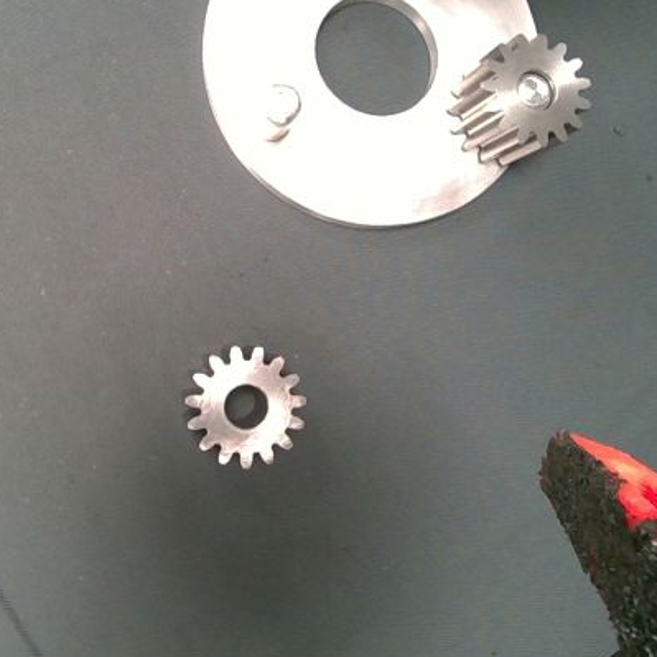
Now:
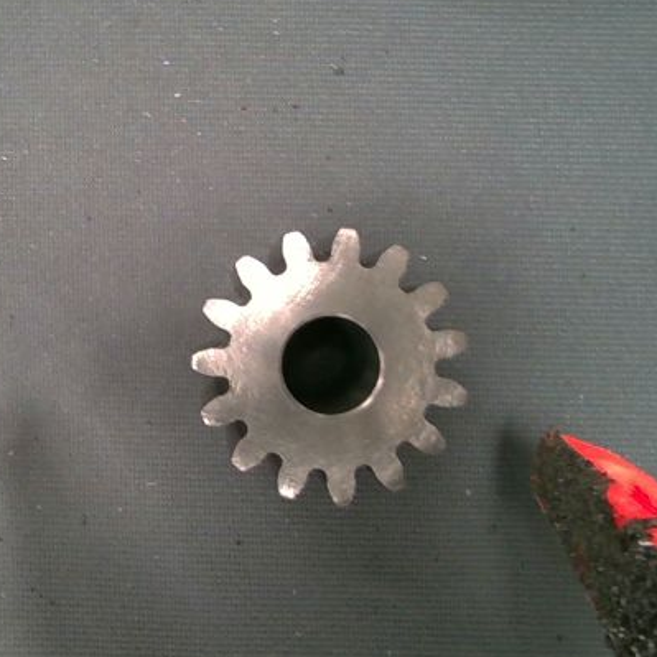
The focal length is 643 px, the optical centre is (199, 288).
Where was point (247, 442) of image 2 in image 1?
[206, 438]
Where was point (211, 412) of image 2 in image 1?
[192, 423]
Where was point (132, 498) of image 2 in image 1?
[143, 464]
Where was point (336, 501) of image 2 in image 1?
[243, 467]
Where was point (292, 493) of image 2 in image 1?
[224, 462]
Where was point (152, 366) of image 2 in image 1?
[159, 398]
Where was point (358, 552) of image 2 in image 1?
[252, 499]
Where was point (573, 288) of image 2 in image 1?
[367, 377]
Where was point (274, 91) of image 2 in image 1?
[232, 266]
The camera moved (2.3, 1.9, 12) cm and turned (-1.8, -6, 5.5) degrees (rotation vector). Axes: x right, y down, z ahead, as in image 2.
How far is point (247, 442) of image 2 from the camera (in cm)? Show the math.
Same point in image 1: (206, 438)
Lens distortion: small
Corrected for the turn = (206, 438) rotated by (1.8, 6, -5.5) degrees = (287, 413)
Disparity in x = 287 - 247 = 40 px
Pixels from centre = 287 - 199 = 88 px
Depth = (focal length * move right - pixels from centre * move ahead) / disparity = (643 * 2.3 - 88 * 12) / 40 = (1478.9 - 1056) / 40 = 422.9 / 40 = 10.6 cm
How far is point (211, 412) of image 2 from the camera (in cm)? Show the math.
Same point in image 1: (192, 423)
Lens distortion: small
Corrected for the turn = (192, 423) rotated by (1.8, 6, -5.5) degrees = (271, 400)
Disparity in x = 271 - 211 = 60 px
Pixels from centre = 271 - 199 = 72 px
Depth = (focal length * move right - pixels from centre * move ahead) / disparity = (643 * 2.3 - 72 * 12) / 60 = (1478.9 - 864) / 60 = 614.9 / 60 = 10.2 cm
